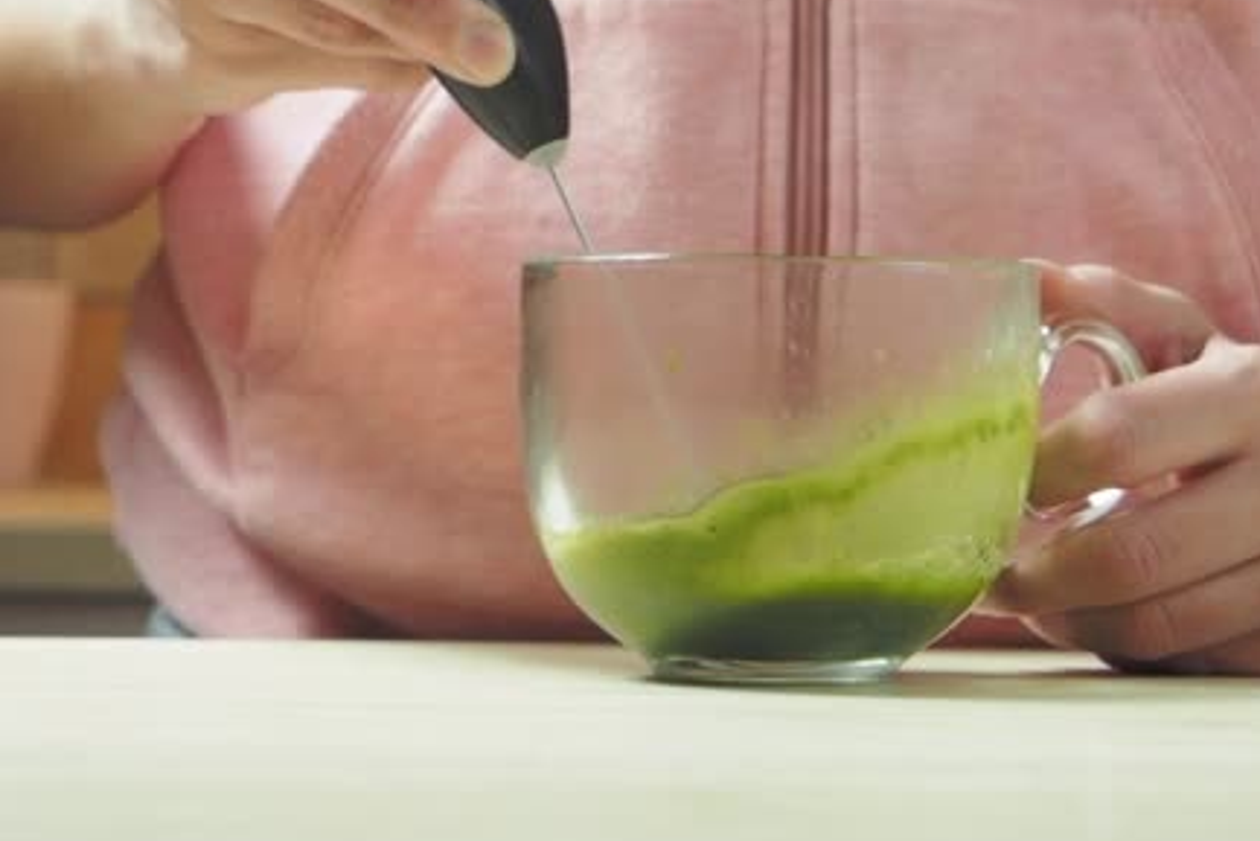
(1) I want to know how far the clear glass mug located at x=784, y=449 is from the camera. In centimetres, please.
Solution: The clear glass mug located at x=784, y=449 appears at a camera distance of 83.5 centimetres.
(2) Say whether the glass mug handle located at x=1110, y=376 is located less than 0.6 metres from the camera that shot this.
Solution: no
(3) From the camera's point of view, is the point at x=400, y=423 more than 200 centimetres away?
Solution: no
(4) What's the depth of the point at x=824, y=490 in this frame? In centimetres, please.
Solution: The z-distance from the camera to the point at x=824, y=490 is 83.8 centimetres.
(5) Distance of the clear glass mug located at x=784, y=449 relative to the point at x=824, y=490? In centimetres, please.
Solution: Going straight from the point at x=824, y=490 to the clear glass mug located at x=784, y=449 covers 1.2 centimetres.
